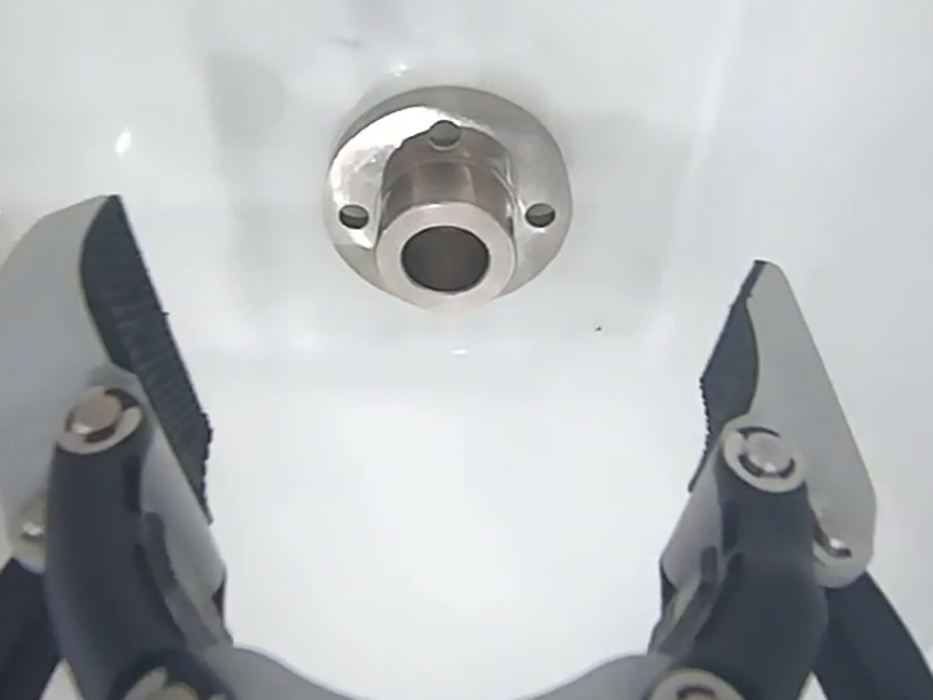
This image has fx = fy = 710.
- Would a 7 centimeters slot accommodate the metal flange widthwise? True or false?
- True
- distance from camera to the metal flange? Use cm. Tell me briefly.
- From where the picture was taken, the metal flange is about 14.0 centimeters away.
